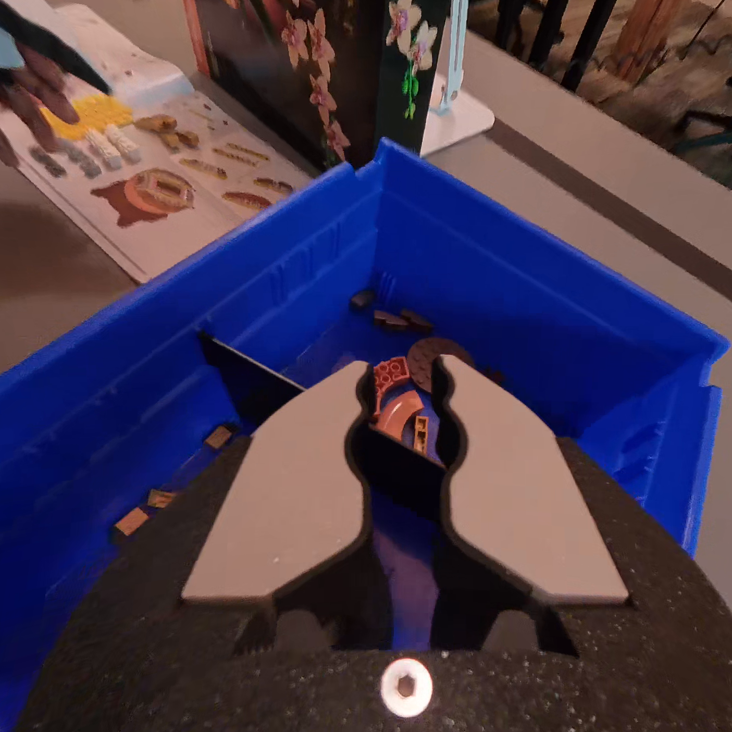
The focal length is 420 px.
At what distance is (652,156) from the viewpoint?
19.35 inches

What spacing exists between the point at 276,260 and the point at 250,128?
28.5 cm

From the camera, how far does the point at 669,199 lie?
44.3 cm

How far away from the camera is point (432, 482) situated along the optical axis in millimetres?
184

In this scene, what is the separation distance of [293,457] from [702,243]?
50.3 cm

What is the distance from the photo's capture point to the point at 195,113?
433 mm

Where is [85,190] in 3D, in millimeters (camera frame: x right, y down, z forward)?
(-210, -131, 359)

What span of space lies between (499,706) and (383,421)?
203 millimetres

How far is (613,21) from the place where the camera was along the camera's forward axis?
273.0 centimetres

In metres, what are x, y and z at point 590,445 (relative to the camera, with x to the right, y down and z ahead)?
(0.143, 0.051, 0.247)

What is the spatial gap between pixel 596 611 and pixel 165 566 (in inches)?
2.62

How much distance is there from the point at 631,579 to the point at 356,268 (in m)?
0.246

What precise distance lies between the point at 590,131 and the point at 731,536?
0.478 m

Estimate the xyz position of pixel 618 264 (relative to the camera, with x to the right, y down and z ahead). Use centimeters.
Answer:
(23.7, -9.3, 37.4)

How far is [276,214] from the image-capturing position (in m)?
0.198

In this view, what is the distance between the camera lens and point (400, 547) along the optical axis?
21.7 centimetres

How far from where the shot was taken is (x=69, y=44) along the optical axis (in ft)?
0.861

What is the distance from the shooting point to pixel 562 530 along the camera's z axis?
0.067m
